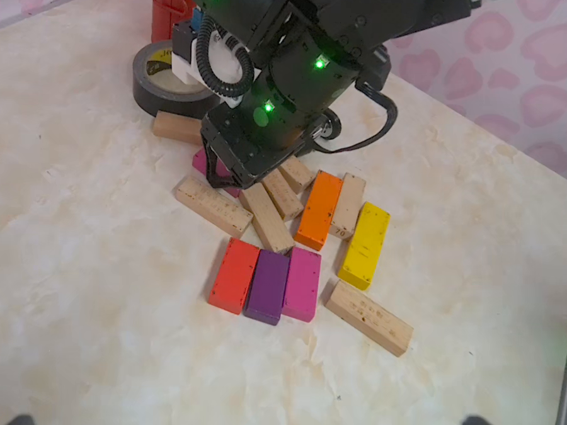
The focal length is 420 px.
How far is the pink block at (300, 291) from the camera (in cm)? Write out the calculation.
Real size ≈ 6.1 cm
Endpoints: (297, 319), (307, 250)
Apparent size = √((307 − 297)² + (319 − 250)²) = 70 px
Depth = focal length × real size / apparent size = 420 × 6.1 / 70 = 36.6 cm
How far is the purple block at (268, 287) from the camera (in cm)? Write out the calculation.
Real size ≈ 6.1 cm
Endpoints: (260, 320), (278, 253)
Apparent size = √((278 − 260)² + (320 − 253)²) = 69 px
Depth = focal length × real size / apparent size = 420 × 6.1 / 69 = 37.1 cm
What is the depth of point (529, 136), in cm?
61.2
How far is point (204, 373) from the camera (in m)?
0.33
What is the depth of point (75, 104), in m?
0.47
